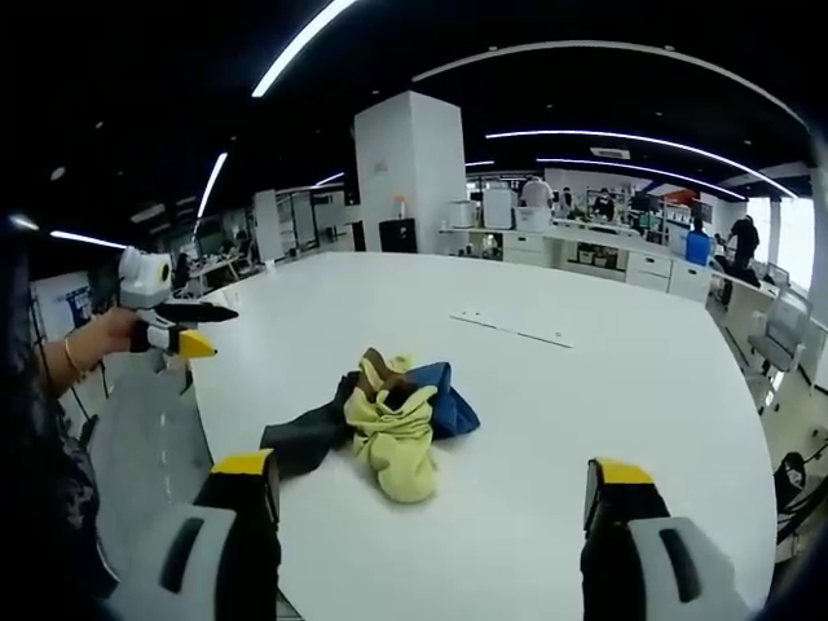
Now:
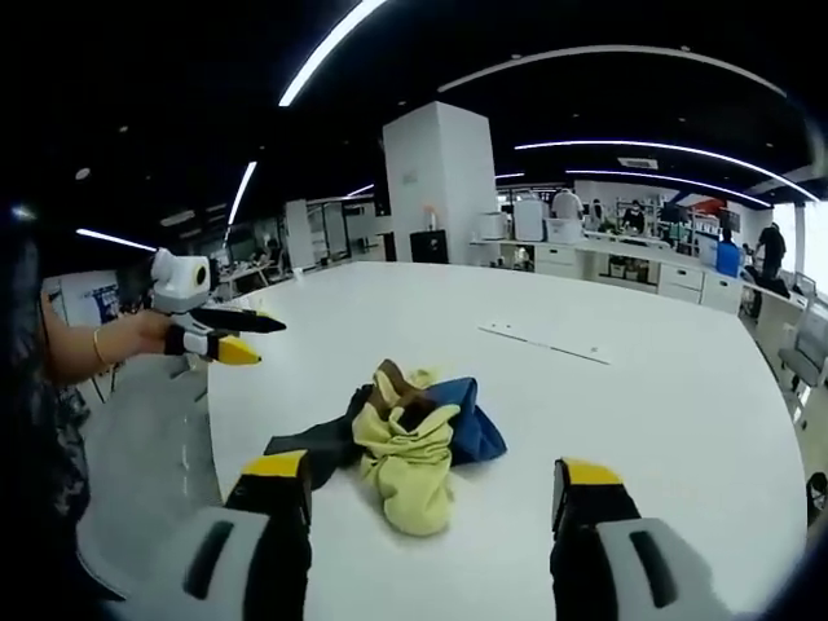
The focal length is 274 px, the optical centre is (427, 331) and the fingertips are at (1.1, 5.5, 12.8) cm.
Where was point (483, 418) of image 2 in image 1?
[457, 397]
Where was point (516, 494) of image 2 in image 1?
[492, 463]
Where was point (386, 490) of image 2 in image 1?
[378, 464]
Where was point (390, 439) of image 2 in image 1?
[378, 418]
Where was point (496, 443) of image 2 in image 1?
[470, 418]
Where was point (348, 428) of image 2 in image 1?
[339, 412]
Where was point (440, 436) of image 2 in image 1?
[421, 414]
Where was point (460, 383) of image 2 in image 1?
[435, 367]
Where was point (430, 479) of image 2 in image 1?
[415, 452]
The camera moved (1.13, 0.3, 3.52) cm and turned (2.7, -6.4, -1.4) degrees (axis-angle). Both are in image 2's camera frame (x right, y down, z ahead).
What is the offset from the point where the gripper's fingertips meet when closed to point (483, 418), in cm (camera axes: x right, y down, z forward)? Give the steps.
In image 1: (457, 397)
Lens distortion: small
Corrected for the turn = (457, 397) rotated by (-2.7, 6.4, 1.4) degrees = (487, 413)
Parallax in y = 413 − 418 = -5 px, too small to triangulate
Estimated depth ≈ 30.9 cm
Right of the camera ≈ 6.6 cm
Down from the camera ≈ 10.3 cm
From the fingertips = (right, down, depth) − fingertips = (6.6, 10.3, 30.9) − (1.1, 5.5, 12.8) = (5.5, 4.8, 18.1) cm
Between the fingers? no
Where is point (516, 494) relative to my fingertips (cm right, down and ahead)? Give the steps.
In image 1: (492, 463)
Lens distortion: too large to triangulate
Estimated depth ≈ 22.1 cm
Right of the camera ≈ 8.7 cm
Down from the camera ≈ 15.8 cm
From the fingertips = (right, down, depth) − fingertips = (8.7, 15.8, 22.1) − (1.1, 5.5, 12.8) = (7.6, 10.3, 9.3) cm
Between the fingers? no
